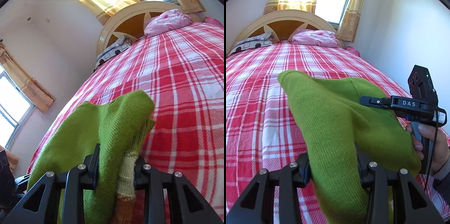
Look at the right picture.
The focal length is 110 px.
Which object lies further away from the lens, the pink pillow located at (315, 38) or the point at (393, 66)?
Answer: the point at (393, 66)
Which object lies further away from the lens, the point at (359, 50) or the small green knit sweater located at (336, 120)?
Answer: the point at (359, 50)
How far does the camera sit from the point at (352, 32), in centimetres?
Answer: approx. 134.3cm
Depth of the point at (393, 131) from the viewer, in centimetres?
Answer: approx. 15.3cm
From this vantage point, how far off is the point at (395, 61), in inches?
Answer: approx. 53.8in
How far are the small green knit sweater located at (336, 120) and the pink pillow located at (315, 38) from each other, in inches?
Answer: approx. 49.7in
